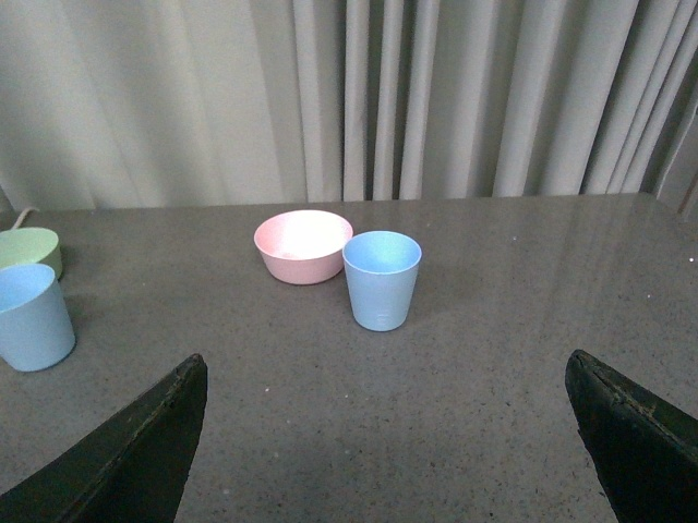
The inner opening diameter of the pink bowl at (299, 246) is 108 mm.
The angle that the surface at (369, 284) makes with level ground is 81°.
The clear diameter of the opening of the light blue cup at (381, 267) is 70 mm.
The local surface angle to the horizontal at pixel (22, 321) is 85°.
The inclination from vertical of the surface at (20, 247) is 44°.
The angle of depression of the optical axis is 33°.
